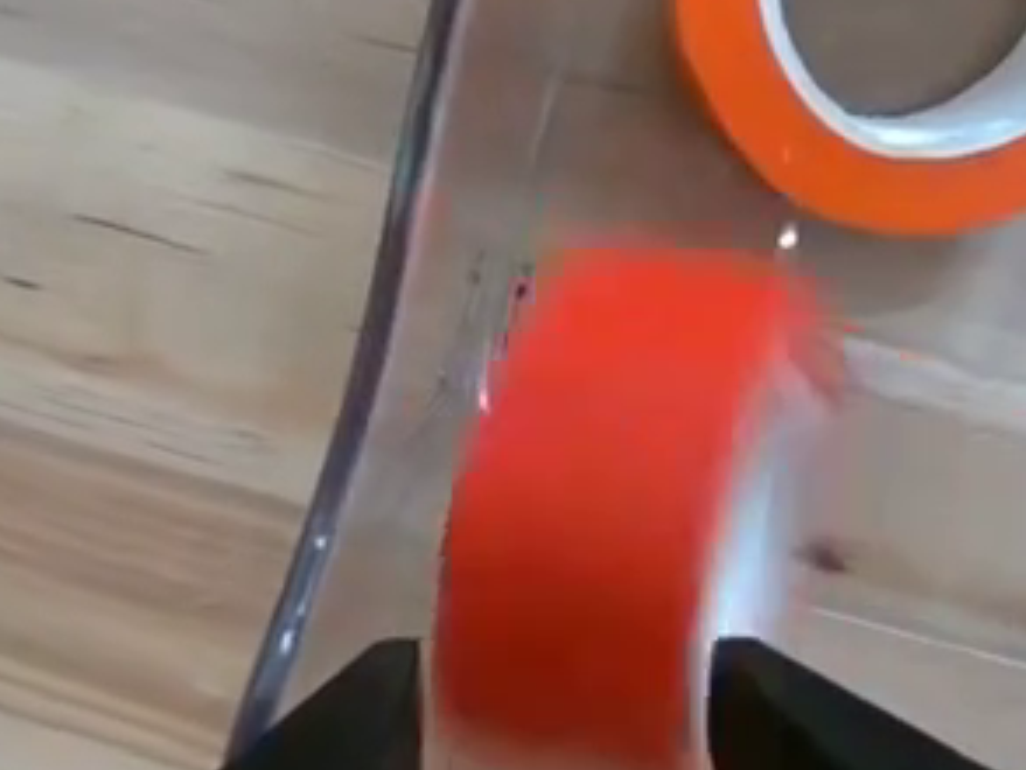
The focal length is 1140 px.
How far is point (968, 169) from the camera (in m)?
0.135
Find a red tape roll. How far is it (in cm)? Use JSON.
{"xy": [611, 523], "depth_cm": 10.1}
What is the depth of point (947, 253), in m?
0.168
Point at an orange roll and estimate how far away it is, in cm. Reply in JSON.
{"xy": [961, 15], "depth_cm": 15.3}
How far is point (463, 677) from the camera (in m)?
0.106
